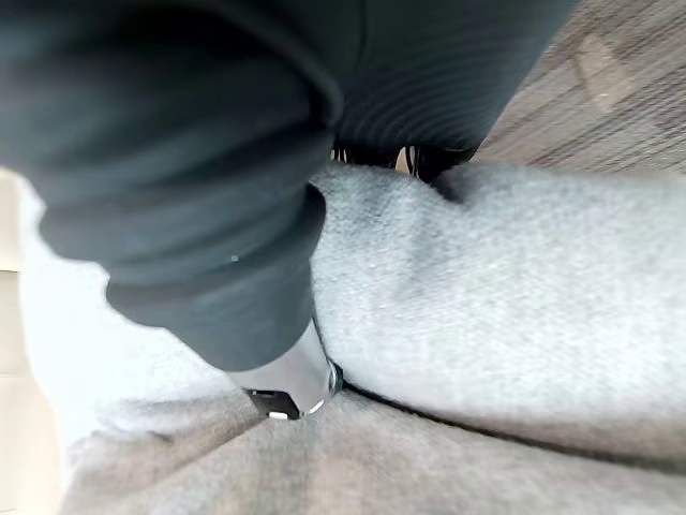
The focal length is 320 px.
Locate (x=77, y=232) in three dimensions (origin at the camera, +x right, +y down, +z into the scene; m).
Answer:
(-0.041, -0.006, 0.051)

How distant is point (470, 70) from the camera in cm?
7.3

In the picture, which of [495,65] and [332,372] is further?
[332,372]

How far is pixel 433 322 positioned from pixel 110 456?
11.3cm

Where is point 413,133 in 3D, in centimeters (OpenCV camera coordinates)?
(2.1, -3.7, 8.7)

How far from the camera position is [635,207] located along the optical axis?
0.08m

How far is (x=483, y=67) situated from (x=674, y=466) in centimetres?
10.7

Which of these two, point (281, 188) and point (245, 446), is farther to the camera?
point (245, 446)

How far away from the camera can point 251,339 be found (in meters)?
0.08

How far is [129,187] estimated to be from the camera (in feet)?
0.16

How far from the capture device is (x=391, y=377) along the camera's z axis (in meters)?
0.08

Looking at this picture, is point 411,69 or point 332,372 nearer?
point 411,69

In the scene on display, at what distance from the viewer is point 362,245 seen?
75 mm

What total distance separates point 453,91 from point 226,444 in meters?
0.11

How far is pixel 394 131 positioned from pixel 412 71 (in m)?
0.02

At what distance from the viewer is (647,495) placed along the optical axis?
0.07 m

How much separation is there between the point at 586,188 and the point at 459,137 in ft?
0.11

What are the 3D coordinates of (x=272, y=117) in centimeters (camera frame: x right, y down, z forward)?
(-1.0, -2.5, 5.3)

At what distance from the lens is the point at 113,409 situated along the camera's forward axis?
11.0cm

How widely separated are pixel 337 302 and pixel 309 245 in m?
0.02

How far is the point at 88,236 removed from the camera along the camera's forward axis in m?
0.05
